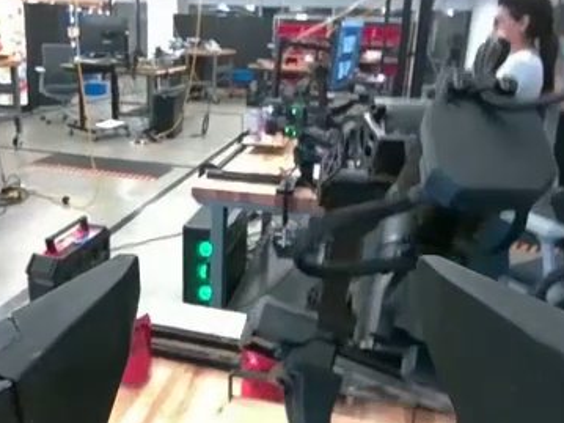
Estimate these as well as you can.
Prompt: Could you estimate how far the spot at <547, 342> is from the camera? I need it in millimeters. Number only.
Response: 72

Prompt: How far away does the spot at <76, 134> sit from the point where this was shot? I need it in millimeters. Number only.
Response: 6002

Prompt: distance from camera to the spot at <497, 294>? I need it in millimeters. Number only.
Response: 89

